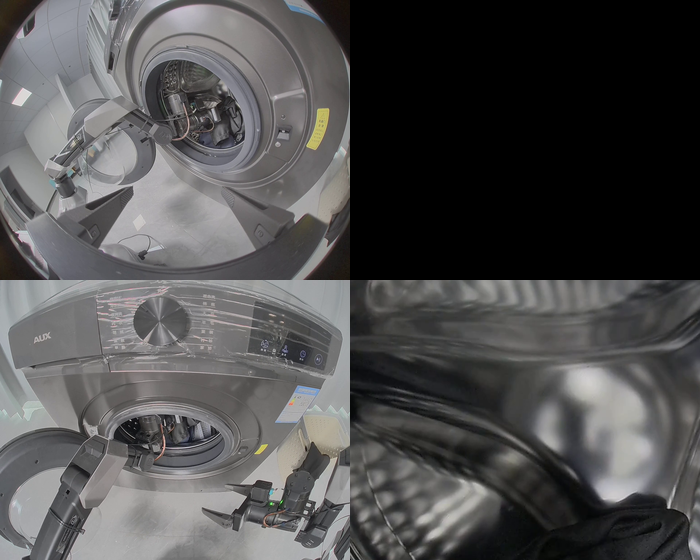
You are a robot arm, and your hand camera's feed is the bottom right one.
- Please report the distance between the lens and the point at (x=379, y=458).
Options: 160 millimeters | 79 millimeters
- 160 millimeters
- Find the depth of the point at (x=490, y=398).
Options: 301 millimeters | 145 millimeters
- 145 millimeters
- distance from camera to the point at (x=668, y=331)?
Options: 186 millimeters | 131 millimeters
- 131 millimeters
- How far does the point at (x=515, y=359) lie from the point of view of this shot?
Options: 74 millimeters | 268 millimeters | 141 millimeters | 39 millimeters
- 141 millimeters
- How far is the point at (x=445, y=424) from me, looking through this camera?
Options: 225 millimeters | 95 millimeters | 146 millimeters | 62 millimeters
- 146 millimeters
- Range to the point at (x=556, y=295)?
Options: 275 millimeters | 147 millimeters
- 147 millimeters
